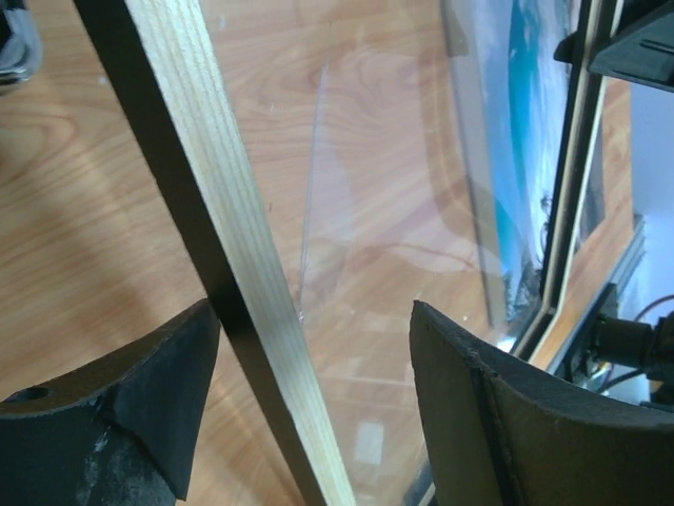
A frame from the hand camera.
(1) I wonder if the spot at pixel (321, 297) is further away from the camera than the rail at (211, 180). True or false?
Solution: true
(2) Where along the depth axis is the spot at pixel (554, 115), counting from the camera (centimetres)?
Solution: 48.2 cm
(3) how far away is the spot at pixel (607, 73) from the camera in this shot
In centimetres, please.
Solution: 31.9 cm
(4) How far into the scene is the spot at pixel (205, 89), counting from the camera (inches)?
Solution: 3.8 in
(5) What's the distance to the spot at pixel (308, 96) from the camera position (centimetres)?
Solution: 24.6 cm
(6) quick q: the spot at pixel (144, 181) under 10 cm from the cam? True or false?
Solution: false
